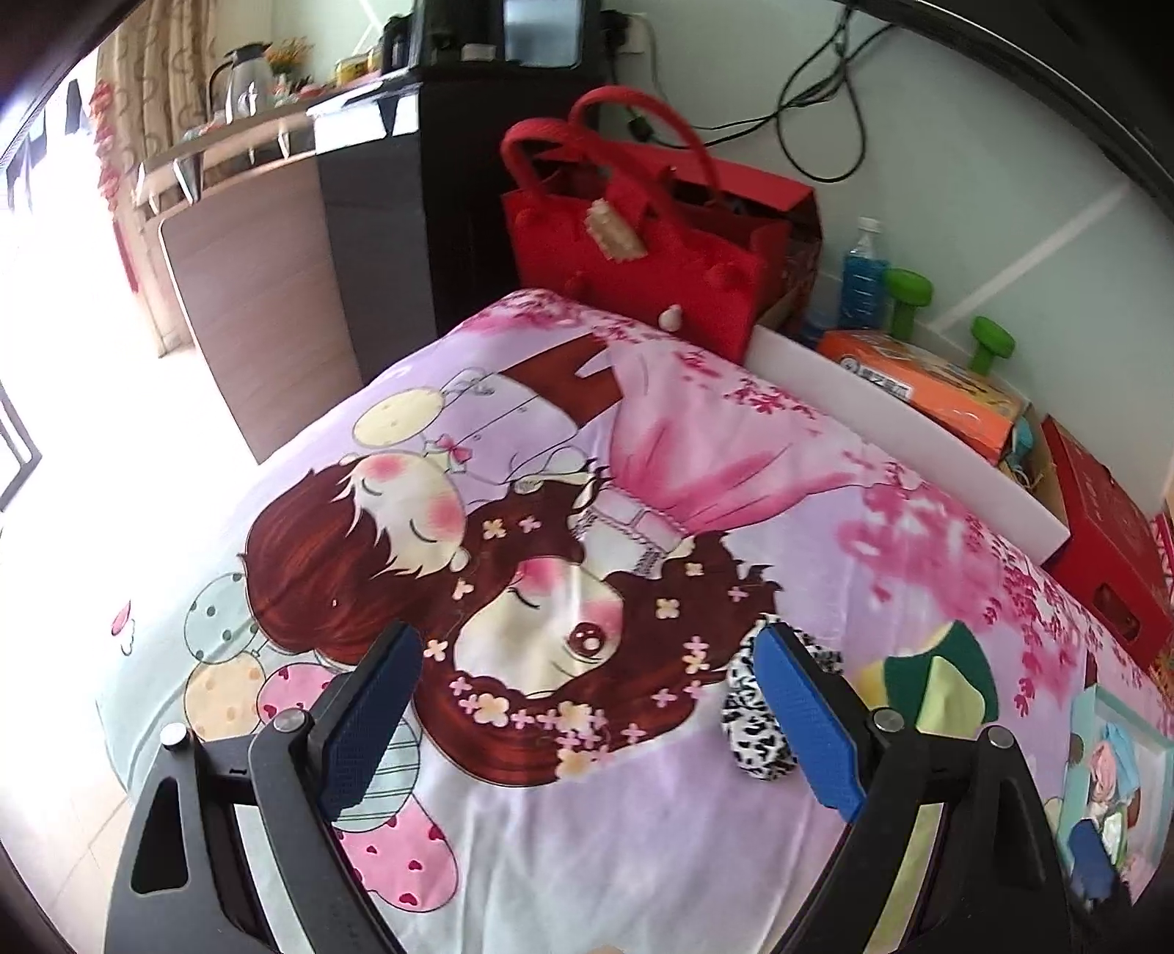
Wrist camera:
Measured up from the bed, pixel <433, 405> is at 1.9 cm.
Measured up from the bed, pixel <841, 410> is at 0.0 cm.
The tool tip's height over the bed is 9.7 cm.
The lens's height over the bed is 22.0 cm.
